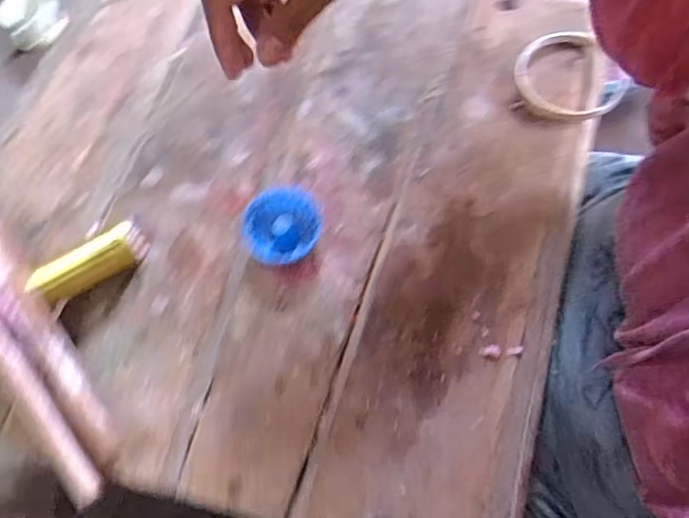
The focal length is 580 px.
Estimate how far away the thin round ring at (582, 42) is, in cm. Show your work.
Opposite edges: (513, 78), (630, 79)
Actual size ≈ 10.2 cm
Size in the image = sqrt((630 - 513)^2 + (79 - 78)^2) = 117 px
Depth = focal length * actual size / size in the image = 580 * 10.2 / 117 = 50.6 cm
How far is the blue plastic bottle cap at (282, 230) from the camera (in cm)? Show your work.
Opposite edges: (241, 225), (322, 225)
Actual size ≈ 6.5 cm
Size in the image = 322 - 241 = 81 px
Depth = focal length * actual size / size in the image = 580 * 6.5 / 81 = 46.5 cm
